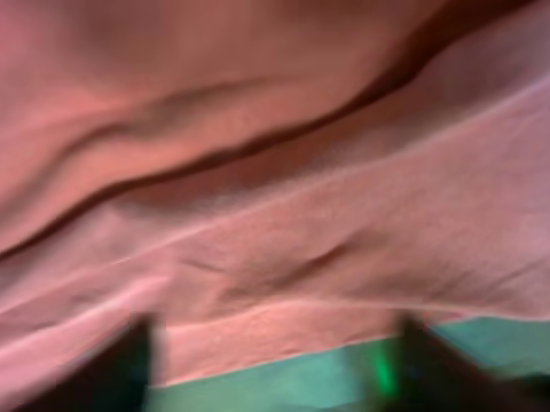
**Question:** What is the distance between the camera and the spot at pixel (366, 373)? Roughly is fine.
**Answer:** 9 in

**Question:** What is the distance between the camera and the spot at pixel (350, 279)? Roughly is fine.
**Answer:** 7 in

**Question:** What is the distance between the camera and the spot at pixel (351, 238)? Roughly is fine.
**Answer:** 6 in

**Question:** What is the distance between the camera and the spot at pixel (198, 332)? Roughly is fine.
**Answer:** 8 in

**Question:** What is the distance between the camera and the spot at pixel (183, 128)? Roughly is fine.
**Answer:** 5 in

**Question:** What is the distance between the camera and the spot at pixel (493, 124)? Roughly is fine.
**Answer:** 5 in

